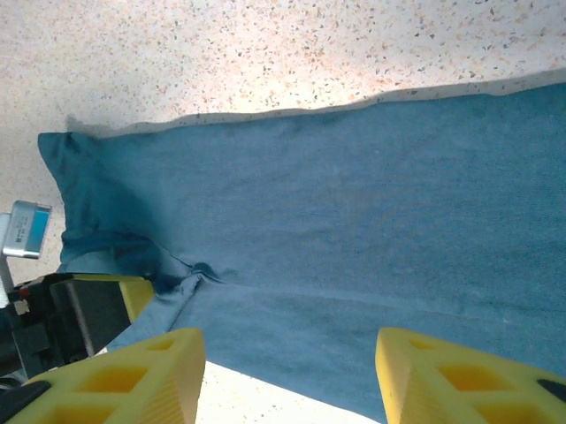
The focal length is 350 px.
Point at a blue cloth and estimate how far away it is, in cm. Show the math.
Pixel: (294, 236)
Opposite edges: (302, 115), (329, 403)
Size in the image = √((329 − 302)² + (403 − 115)²) = 289 px
Real size ≈ 20.8 cm
Distance = focal length × real size / size in the image = 350 × 20.8 / 289 = 25.2 cm
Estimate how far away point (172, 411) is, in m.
0.070
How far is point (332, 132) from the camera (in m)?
0.231
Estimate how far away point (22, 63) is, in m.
0.456
